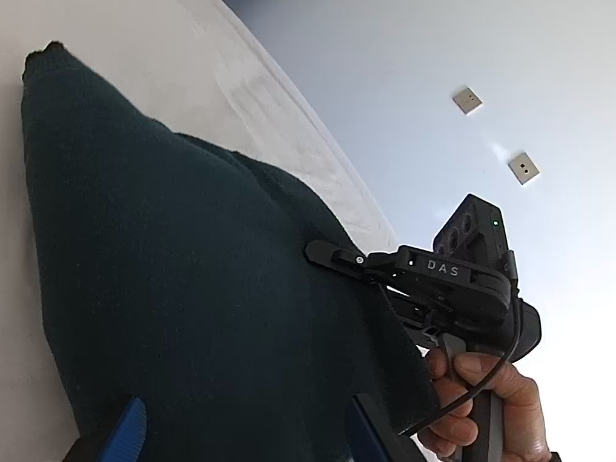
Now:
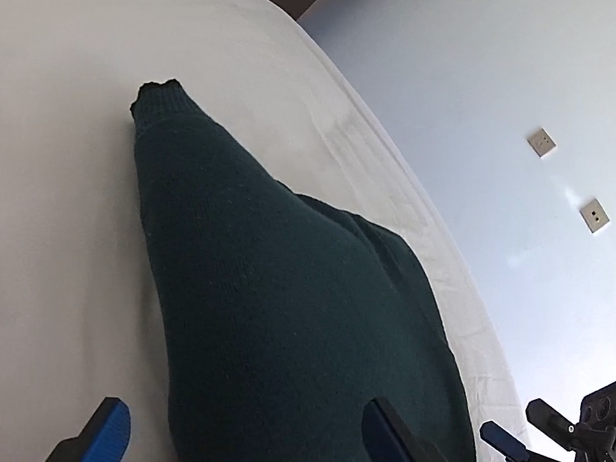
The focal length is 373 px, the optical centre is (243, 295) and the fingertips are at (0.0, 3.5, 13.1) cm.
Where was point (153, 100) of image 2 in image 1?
[36, 66]
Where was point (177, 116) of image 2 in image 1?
[62, 73]
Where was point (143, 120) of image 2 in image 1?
[27, 85]
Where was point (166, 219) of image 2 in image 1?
[48, 169]
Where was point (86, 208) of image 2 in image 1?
out of view
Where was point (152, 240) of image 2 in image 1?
[34, 189]
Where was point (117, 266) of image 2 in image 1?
[5, 219]
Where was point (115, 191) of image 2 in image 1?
[6, 153]
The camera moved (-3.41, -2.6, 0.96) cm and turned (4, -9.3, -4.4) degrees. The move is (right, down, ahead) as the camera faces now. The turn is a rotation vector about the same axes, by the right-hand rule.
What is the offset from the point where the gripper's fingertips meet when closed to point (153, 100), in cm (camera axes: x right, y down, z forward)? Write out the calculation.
In image 1: (36, 66)
Lens distortion: too large to triangulate
Depth ≈ 21.8 cm
Right of the camera ≈ -6.0 cm
Down from the camera ≈ -13.0 cm
From the fingertips = (right, down, depth) − fingertips = (-6.0, -13.0, 21.8) − (0.0, 3.5, 13.1) = (-6.0, -16.5, 8.7) cm
Would the fingertips close on that exact spot? no
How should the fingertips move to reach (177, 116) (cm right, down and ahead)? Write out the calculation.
In image 1: (62, 73)
Lens distortion: too large to triangulate
Depth ≈ 20.7 cm
Right of the camera ≈ -4.0 cm
Down from the camera ≈ -11.0 cm
From the fingertips = (right, down, depth) − fingertips = (-4.0, -11.0, 20.7) − (0.0, 3.5, 13.1) = (-4.0, -14.5, 7.6) cm
Would the fingertips close on that exact spot? no
